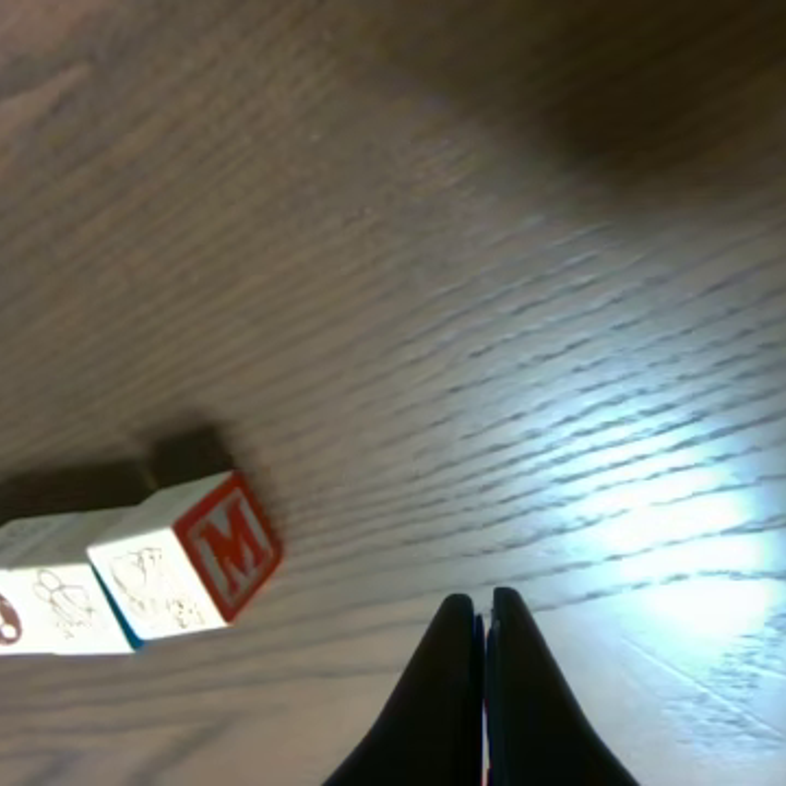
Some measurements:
- How far off are the gripper fingertips from the red-faced cube seen at [186, 555]? In millimeters, please. A rough figure will do. Say it as you would aloud.
- ninety-nine millimetres
